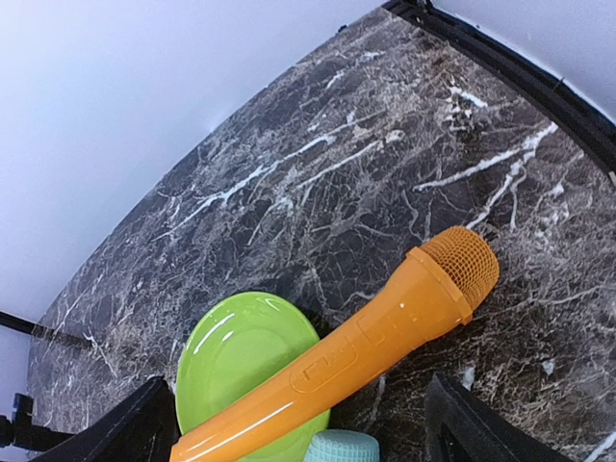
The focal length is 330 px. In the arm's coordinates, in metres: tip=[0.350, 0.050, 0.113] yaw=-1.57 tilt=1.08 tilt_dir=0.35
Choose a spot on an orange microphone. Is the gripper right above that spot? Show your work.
Orange microphone: at (433, 293)
Going straight down, the gripper lands at: (399, 396)
Offset right in the image ≈ 0.035 m
Offset up in the image ≈ 0.045 m
Image right, in the arm's axes = (cos(yaw), sin(yaw)) = (cos(-1.57), sin(-1.57)) = (0.001, -1.000)
Image up, in the arm's axes = (-sin(yaw), cos(yaw)) = (1.000, 0.001)
Move = offset right × image right + offset up × image up = 0.035 × (0.001, -1.000) + 0.045 × (1.000, 0.001) = (0.045, -0.035) m
Goal = tip + move = (0.350, 0.050) + (0.045, -0.035) = (0.395, 0.015) m
Distance to move = √(0.045² + (-0.035)²) = 0.057 m
Lined up (within 0.02 m)? 0.057 ≥ 0.02, so no
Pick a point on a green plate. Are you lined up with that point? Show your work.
Green plate: at (253, 332)
Going straight down, the gripper lands at: (399, 396)
Offset right in the image ≈ -0.106 m
Offset up in the image ≈ 0.053 m
Image right, in the arm's axes = (cos(yaw), sin(yaw)) = (cos(-1.57), sin(-1.57)) = (0.001, -1.000)
Image up, in the arm's axes = (-sin(yaw), cos(yaw)) = (1.000, 0.001)
Move = offset right × image right + offset up × image up = -0.106 × (0.001, -1.000) + 0.053 × (1.000, 0.001) = (0.053, 0.106) m
Goal = tip + move = (0.350, 0.050) + (0.053, 0.106) = (0.403, 0.156) m
Distance to move = √(0.053² + 0.106²) = 0.119 m
Lined up (within 0.02 m)? 0.119 ≥ 0.02, so no
